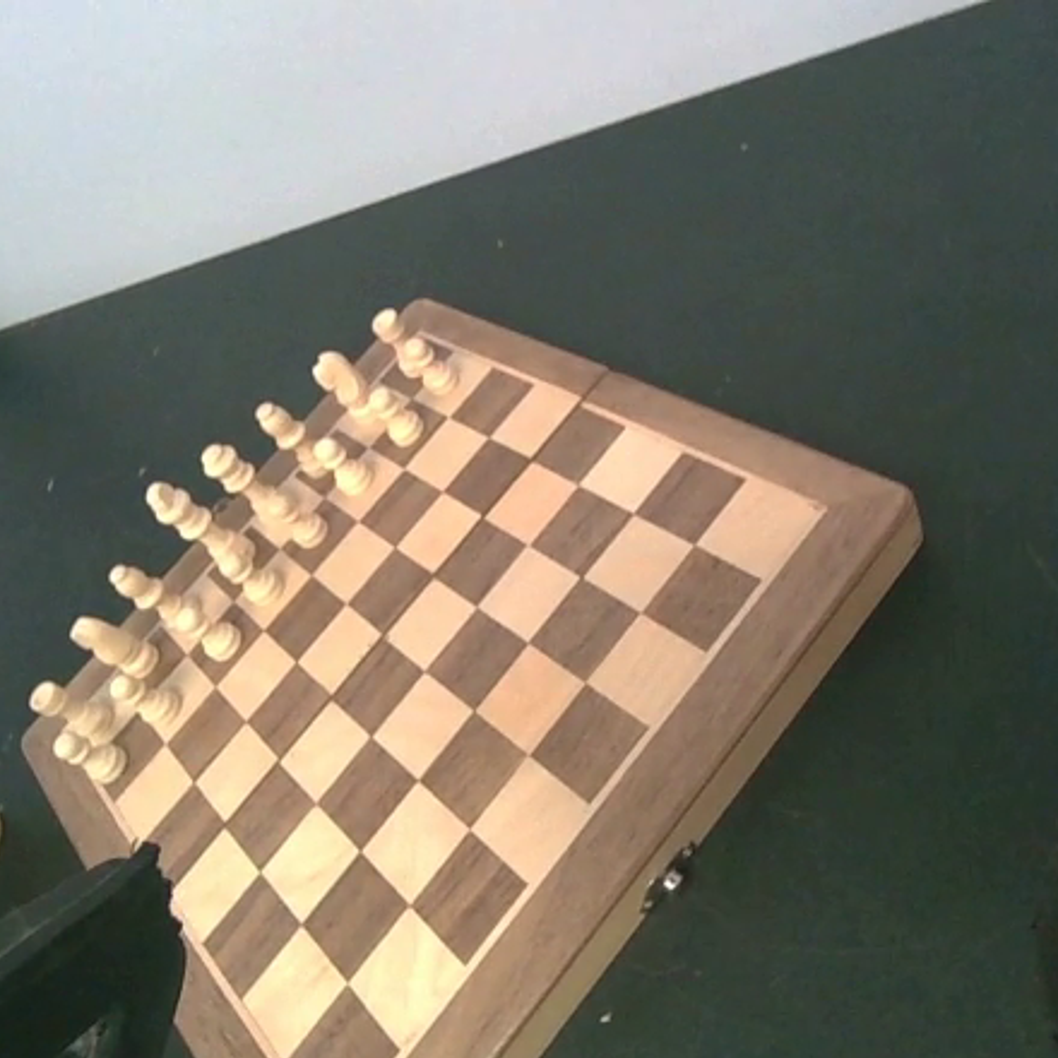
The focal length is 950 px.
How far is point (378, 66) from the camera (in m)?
0.559
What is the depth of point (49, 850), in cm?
42.3
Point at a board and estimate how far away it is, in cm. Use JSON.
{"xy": [542, 648], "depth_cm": 33.4}
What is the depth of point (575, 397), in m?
0.391
